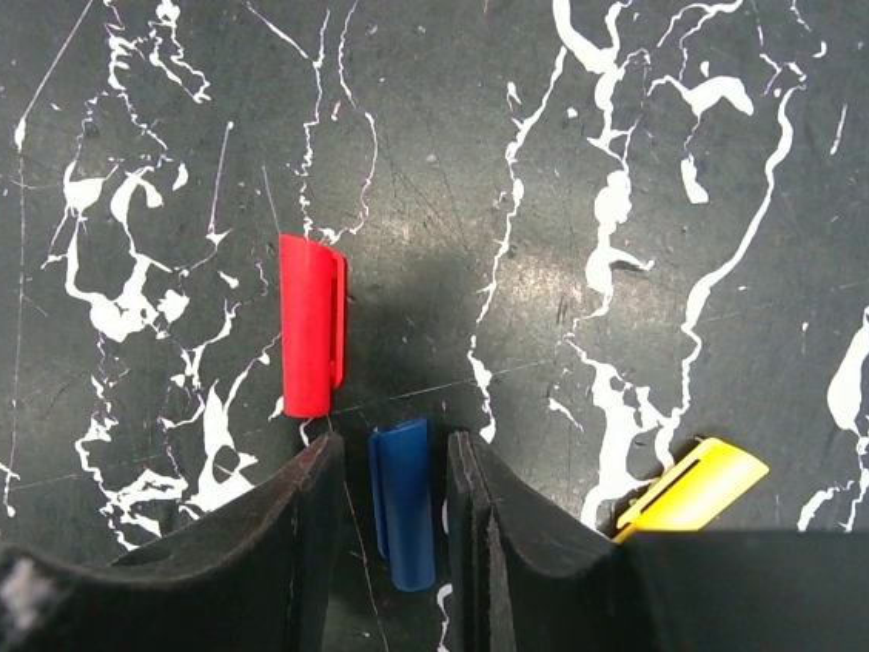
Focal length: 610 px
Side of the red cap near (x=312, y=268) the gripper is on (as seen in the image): right
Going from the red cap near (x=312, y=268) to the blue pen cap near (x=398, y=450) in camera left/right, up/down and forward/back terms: 19 mm to the right, 42 mm down and 9 mm forward.
